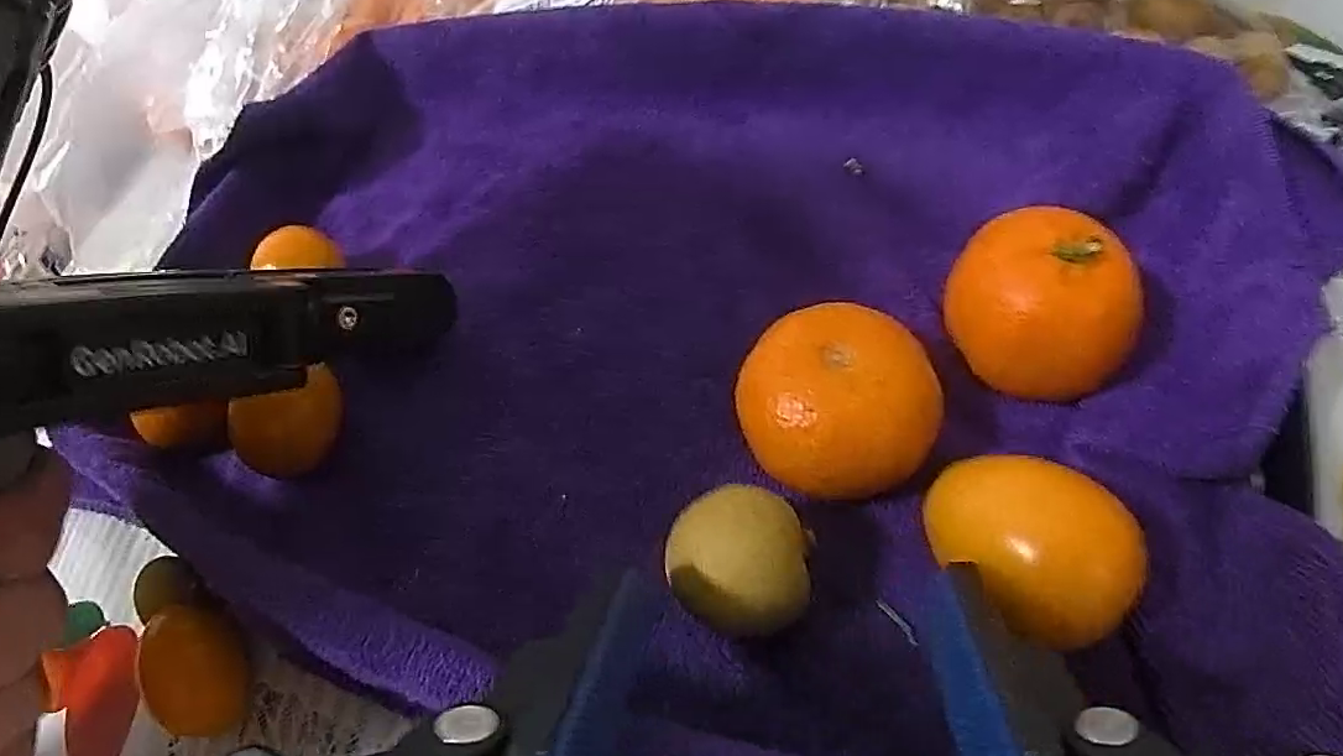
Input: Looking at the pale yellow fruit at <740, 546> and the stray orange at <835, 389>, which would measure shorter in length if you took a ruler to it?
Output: pale yellow fruit
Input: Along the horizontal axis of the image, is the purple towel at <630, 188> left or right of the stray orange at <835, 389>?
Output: left
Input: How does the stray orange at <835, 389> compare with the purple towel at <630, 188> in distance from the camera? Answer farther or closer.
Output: closer
